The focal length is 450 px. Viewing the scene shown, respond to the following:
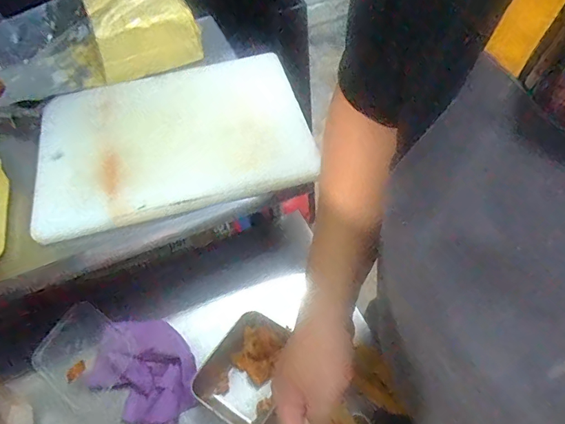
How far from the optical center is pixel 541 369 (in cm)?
23.6

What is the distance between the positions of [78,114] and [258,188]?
1.062 feet

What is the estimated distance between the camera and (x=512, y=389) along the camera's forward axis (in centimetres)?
25.6

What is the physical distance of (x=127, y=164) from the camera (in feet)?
2.161

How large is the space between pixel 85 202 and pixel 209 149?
0.608ft

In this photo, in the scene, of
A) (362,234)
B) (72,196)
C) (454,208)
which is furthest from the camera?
(72,196)

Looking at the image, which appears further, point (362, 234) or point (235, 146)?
point (235, 146)

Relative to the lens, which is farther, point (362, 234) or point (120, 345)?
point (120, 345)

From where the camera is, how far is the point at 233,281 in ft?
2.302

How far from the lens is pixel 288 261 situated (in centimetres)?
70.9

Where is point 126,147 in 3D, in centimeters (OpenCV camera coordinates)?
(-23.3, -9.6, 67.3)

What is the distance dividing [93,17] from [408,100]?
58.3cm

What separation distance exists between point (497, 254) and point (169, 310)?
1.721ft

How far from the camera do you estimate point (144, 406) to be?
55.3 cm

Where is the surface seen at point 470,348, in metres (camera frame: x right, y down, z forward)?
(0.118, 0.086, 0.278)

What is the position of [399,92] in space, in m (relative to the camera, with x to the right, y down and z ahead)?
(0.107, -0.109, 0.410)

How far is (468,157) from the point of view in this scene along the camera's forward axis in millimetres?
242

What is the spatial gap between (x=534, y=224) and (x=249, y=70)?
622mm

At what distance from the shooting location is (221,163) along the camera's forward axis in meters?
0.646

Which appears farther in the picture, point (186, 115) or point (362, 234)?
point (186, 115)

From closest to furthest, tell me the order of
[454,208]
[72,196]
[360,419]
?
[454,208] < [360,419] < [72,196]

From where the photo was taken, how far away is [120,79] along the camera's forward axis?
0.781m

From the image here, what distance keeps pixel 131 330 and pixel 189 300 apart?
0.099 metres
